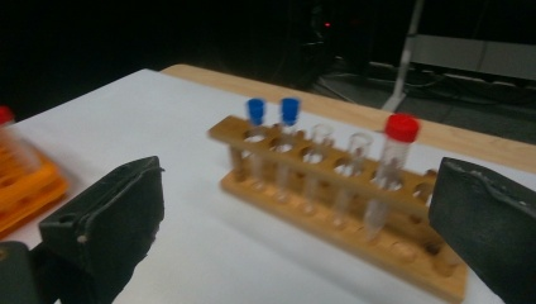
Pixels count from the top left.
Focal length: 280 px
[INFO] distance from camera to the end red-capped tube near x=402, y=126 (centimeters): 17
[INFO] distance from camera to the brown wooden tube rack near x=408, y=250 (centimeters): 23
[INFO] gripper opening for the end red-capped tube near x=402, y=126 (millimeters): 20
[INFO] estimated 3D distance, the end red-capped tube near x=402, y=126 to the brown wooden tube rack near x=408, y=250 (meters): 0.12
